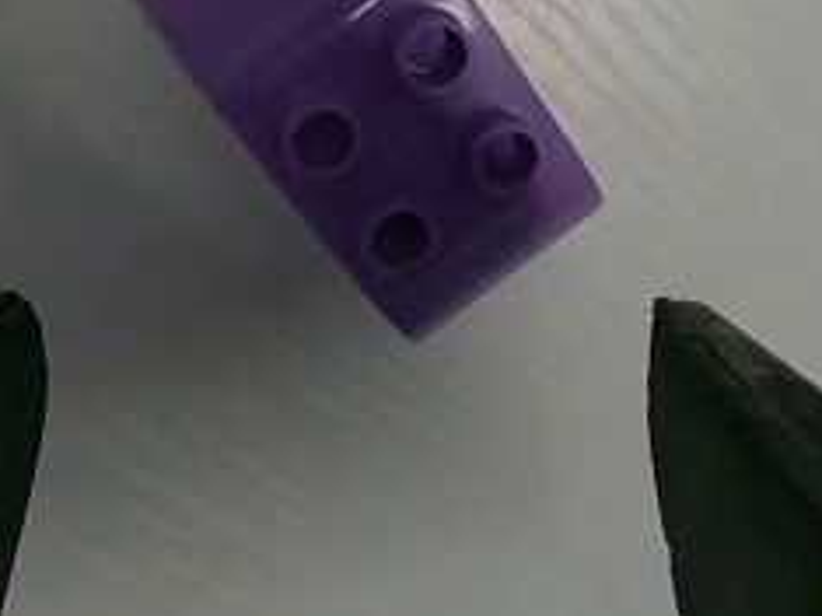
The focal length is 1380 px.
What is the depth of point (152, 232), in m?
0.18
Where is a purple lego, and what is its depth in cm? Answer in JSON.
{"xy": [313, 5], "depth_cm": 15.9}
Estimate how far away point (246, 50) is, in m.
0.16
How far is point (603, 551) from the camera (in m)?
0.22
